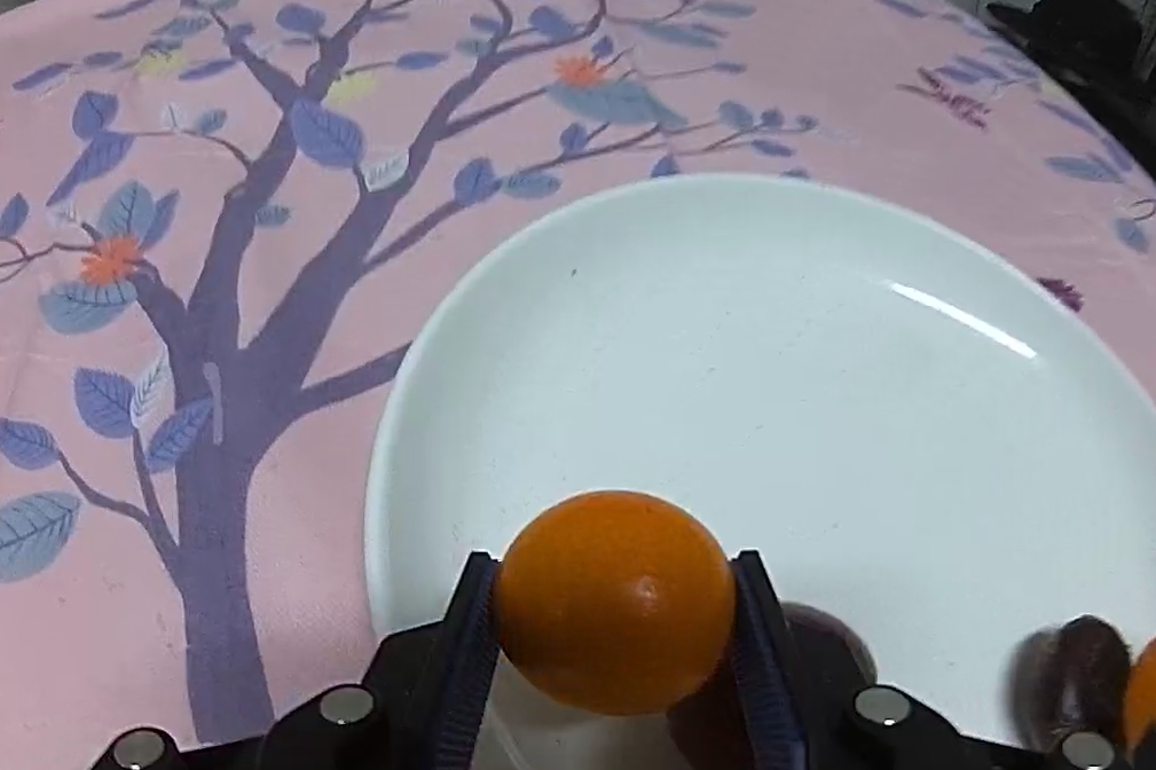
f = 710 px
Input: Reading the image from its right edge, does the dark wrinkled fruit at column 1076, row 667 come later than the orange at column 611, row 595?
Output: no
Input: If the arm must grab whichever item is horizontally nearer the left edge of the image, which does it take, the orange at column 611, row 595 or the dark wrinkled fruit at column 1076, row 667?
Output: the orange
